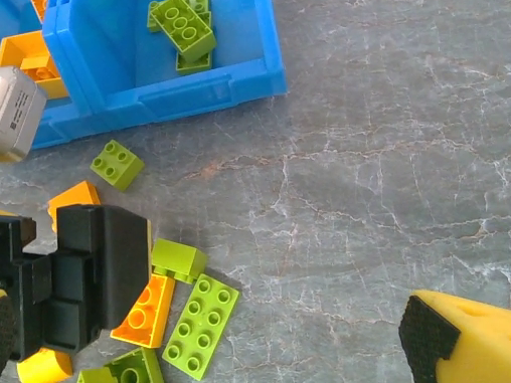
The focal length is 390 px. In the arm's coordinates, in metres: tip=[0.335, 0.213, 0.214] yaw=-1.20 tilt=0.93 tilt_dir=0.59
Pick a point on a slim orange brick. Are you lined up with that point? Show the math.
Slim orange brick: at (142, 329)
Going straight down, the gripper lands at: (290, 333)
Error right in the image ≈ -0.100 m
Error up in the image ≈ 0.003 m
Image right, in the arm's axes = (cos(yaw), sin(yaw)) = (cos(-1.20), sin(-1.20)) = (0.362, -0.932)
Image up, in the arm's axes = (-sin(yaw), cos(yaw)) = (0.932, 0.362)
Move = error right × image right + error up × image up = -0.100 × (0.362, -0.932) + 0.003 × (0.932, 0.362) = (-0.033, 0.094) m
Goal = tip + move = (0.335, 0.213) + (-0.033, 0.094) = (0.302, 0.307) m
Distance to move = √((-0.033)² + 0.094²) = 0.100 m
Lined up (within 0.02 m)? 0.100 ≥ 0.02, so no
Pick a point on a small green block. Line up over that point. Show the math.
Small green block: at (115, 164)
Going straight down, the gripper lands at: (290, 333)
Error right in the image ≈ -0.131 m
Error up in the image ≈ 0.133 m
Image right, in the arm's axes = (cos(yaw), sin(yaw)) = (cos(-1.20), sin(-1.20)) = (0.362, -0.932)
Image up, in the arm's axes = (-sin(yaw), cos(yaw)) = (0.932, 0.362)
Move = error right × image right + error up × image up = -0.131 × (0.362, -0.932) + 0.133 × (0.932, 0.362) = (0.077, 0.170) m
Goal = tip + move = (0.335, 0.213) + (0.077, 0.170) = (0.412, 0.383) m
Distance to move = √(0.077² + 0.170²) = 0.187 m
Lined up to begin with (within 0.02 m)? 0.187 ≥ 0.02, so no
